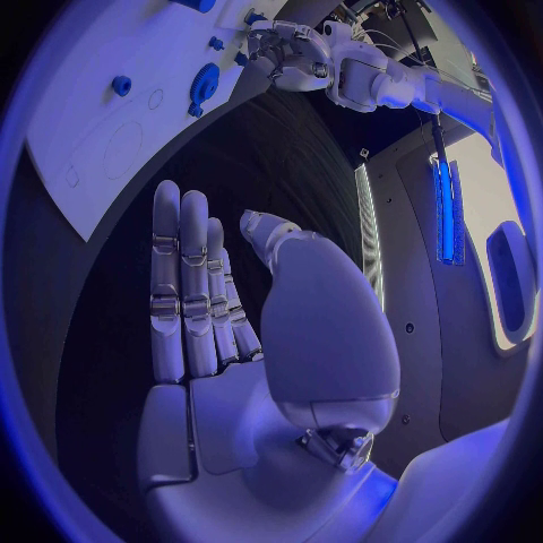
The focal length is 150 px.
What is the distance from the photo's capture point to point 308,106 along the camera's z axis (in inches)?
70.81

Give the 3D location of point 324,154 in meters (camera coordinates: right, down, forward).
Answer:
(0.735, -1.208, 1.675)

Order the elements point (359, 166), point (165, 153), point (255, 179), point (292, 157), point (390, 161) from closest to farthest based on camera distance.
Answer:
point (165, 153) < point (255, 179) < point (292, 157) < point (390, 161) < point (359, 166)

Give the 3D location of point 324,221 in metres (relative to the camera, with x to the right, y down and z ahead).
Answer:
(0.522, -0.368, 1.317)

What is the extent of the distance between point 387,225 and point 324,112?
75.76 inches

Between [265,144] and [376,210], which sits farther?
[376,210]

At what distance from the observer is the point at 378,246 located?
1.57m

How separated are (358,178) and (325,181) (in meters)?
1.49

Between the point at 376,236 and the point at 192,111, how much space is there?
2.10 metres

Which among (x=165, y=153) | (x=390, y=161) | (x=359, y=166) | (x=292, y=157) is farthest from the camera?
(x=359, y=166)

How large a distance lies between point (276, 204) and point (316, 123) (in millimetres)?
1756

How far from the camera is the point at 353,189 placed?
218.0cm

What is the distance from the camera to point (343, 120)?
2.03 meters

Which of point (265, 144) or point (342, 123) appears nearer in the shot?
point (265, 144)

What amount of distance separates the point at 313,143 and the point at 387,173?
131.2cm

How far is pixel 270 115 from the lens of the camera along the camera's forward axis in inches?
43.77

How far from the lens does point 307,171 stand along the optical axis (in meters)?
1.29

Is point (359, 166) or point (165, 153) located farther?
point (359, 166)

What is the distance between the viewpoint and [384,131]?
5.701 feet

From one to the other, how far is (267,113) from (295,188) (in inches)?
25.17

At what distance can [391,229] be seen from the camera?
4.754 ft

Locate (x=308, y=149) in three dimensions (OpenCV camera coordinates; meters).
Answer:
(0.441, -1.042, 1.410)

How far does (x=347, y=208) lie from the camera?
178.5 cm
